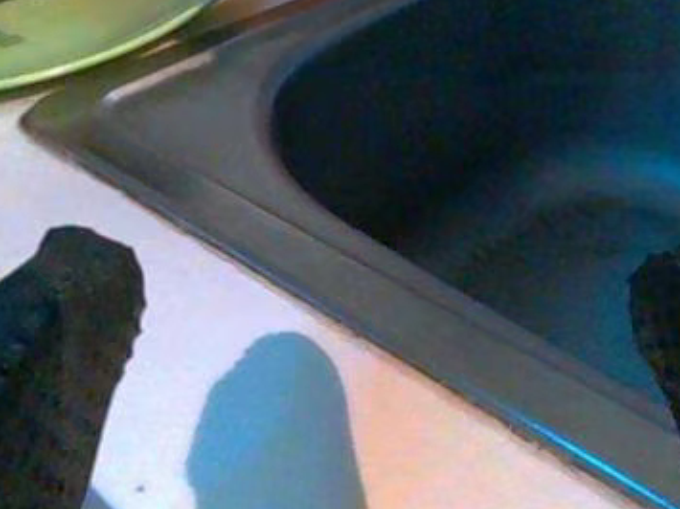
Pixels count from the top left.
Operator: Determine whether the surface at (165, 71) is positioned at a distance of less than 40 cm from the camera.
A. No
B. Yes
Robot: B. Yes
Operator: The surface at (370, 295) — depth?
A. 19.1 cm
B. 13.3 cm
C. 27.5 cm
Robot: A. 19.1 cm
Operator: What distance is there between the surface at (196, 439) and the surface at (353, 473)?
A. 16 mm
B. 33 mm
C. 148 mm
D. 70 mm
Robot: B. 33 mm
